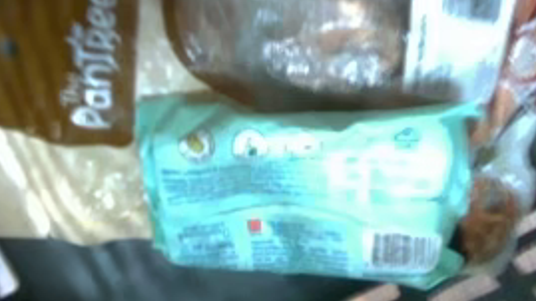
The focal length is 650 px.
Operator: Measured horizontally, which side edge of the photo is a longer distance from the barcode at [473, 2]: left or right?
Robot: Left
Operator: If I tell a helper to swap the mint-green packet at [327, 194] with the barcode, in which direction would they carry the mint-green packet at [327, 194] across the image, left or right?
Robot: Right
